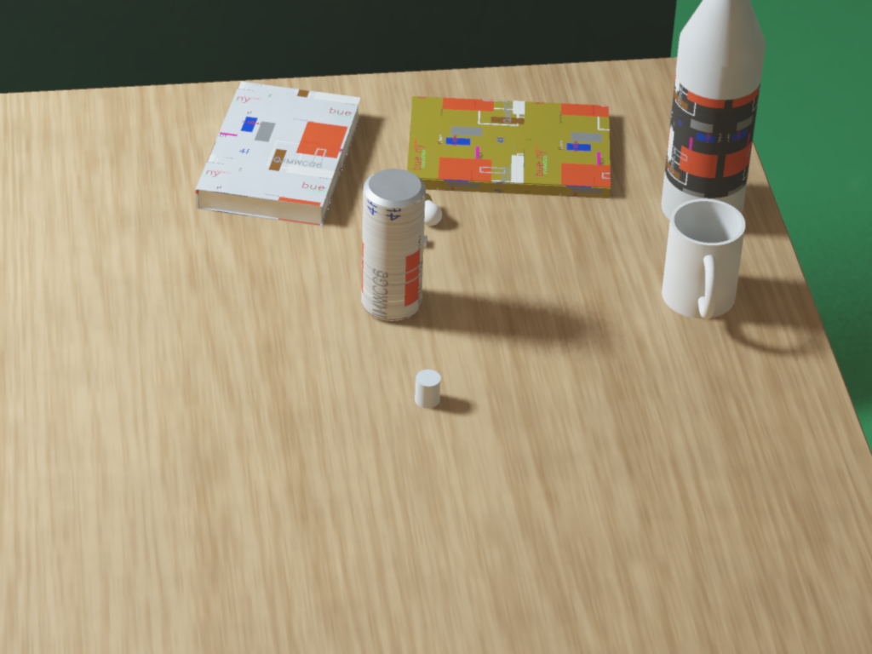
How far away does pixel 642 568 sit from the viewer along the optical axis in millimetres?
2111

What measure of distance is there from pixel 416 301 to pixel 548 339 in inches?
4.74

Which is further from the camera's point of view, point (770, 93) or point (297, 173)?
point (770, 93)

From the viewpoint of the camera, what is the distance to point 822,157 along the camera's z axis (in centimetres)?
380.7

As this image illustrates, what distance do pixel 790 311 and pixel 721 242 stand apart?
0.110 meters

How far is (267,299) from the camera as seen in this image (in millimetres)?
2347

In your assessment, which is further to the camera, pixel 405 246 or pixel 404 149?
pixel 404 149

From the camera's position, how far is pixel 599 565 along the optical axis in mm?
2112

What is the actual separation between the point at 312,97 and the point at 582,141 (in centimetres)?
26.2

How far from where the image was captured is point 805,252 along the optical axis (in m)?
3.640

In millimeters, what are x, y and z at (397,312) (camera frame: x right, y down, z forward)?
(-34, -12, 2319)

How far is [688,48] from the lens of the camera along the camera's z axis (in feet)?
7.646

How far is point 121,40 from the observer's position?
282.0 cm

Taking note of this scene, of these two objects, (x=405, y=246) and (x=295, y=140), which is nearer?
(x=405, y=246)

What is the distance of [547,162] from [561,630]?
0.584 meters

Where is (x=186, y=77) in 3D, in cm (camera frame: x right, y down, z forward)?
(-26.9, -26.9, 286.2)

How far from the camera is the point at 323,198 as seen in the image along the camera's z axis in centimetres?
242.1
